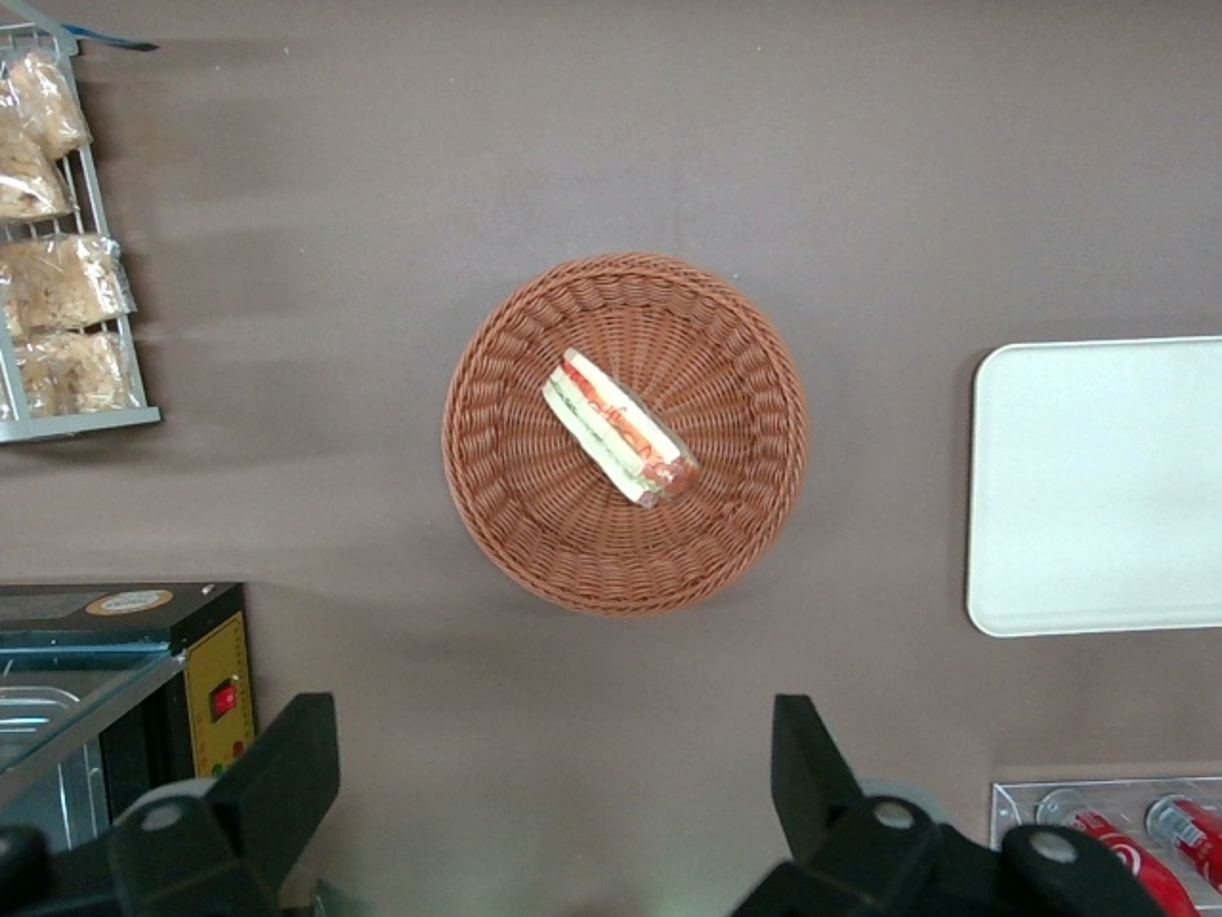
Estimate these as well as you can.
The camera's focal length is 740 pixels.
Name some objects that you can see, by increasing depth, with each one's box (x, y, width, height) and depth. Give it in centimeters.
1. gray wire rack: [0, 0, 160, 443], 44.9 cm
2. packaged bread: [4, 48, 88, 114], 52.6 cm
3. packaged bread: [542, 348, 157, 158], 54.1 cm
4. packaged bread: [0, 233, 132, 98], 54.4 cm
5. packaged bread: [31, 332, 108, 83], 56.3 cm
6. brown wicker basket: [443, 254, 365, 363], 59.8 cm
7. white tray: [968, 336, 254, 300], 64.1 cm

